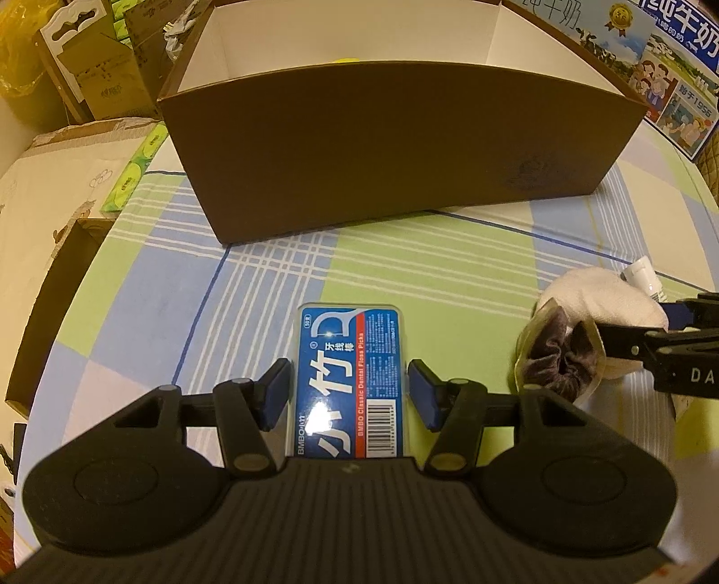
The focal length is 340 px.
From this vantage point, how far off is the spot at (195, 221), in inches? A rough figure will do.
~9 in
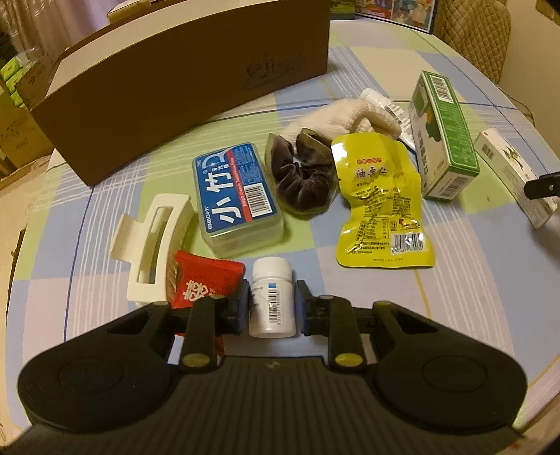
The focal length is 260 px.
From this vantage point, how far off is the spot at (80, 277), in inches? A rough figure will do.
~7 in
